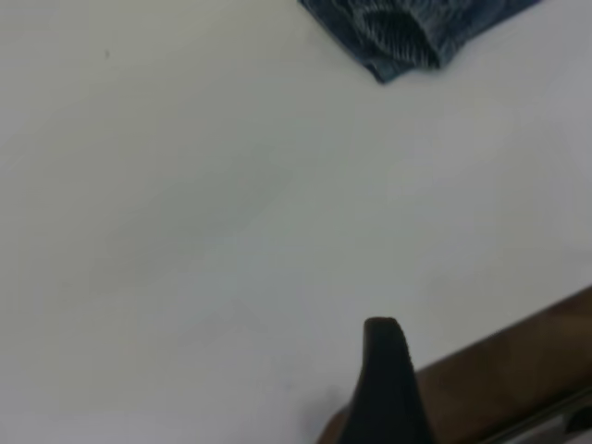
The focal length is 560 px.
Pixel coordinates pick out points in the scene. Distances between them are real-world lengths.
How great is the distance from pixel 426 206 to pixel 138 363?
0.27 meters

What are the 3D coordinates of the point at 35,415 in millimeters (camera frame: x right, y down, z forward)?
(-214, 150, 458)

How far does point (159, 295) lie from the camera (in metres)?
0.47

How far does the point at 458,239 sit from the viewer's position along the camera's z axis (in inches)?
18.92

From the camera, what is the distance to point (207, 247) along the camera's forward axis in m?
0.48

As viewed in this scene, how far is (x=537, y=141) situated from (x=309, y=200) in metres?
0.21

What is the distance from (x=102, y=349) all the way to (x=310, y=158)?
9.30 inches

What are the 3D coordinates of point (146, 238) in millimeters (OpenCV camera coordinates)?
(-132, 8, 481)

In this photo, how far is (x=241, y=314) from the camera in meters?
0.47

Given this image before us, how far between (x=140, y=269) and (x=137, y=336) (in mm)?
55

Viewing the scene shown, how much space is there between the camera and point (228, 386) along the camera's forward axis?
18.09 inches

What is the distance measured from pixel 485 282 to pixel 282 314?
0.560 feet

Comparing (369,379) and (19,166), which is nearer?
(369,379)

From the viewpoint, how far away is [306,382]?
1.503 feet

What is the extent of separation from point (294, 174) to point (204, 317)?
0.14 metres

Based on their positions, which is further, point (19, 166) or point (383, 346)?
point (19, 166)

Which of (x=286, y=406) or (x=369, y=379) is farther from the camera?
(x=286, y=406)

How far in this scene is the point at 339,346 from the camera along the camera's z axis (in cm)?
46.3

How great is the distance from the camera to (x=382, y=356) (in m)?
0.11

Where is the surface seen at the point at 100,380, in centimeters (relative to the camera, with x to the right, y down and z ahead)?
(-16.3, 12.3, 46.1)

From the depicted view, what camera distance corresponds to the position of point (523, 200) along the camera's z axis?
19.26 inches
